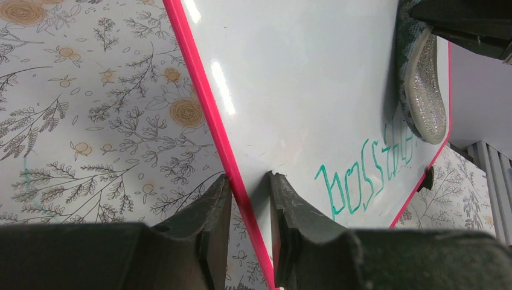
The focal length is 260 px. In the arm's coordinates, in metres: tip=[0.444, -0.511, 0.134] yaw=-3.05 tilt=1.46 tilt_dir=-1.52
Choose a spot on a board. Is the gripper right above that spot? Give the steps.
Board: at (288, 60)
Spot straight below the gripper: (253, 180)
Error right in the picture ≈ 0.003 m
Error up in the picture ≈ 0.051 m
Picture right, in the arm's axes = (cos(yaw), sin(yaw)) = (cos(-3.05), sin(-3.05)) = (-0.996, -0.091)
Picture up, in the arm's axes = (-sin(yaw), cos(yaw)) = (0.091, -0.996)
Move = error right · picture right + error up · picture up = 0.003 · (-0.996, -0.091) + 0.051 · (0.091, -0.996) = (0.002, -0.051) m
New position = tip + move = (0.444, -0.511) + (0.002, -0.051) = (0.446, -0.562) m
Distance to move = √(0.002² + (-0.051)²) = 0.051 m
Lined up (within 0.02 m)? 0.051 ≥ 0.02, so no
